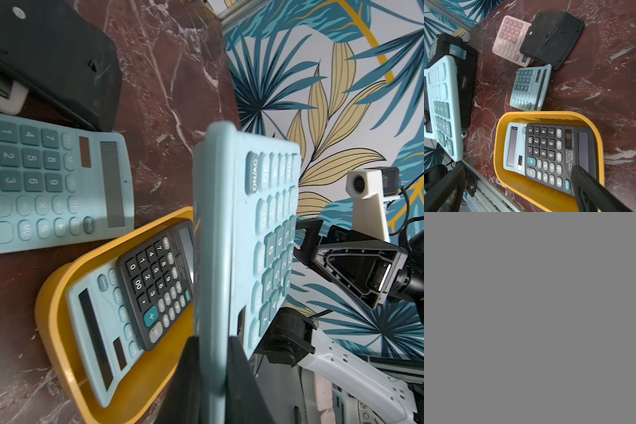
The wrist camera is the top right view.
The Euclidean distance from the gripper fingertips to the black calculator at <548, 154> is 0.174m.
The forward offset of the teal calculator at <529, 88> from the gripper's fingertips along the approach axis is 0.254m.
The light blue calculator at <513, 145> is located 0.231m from the end effector's fingertips.
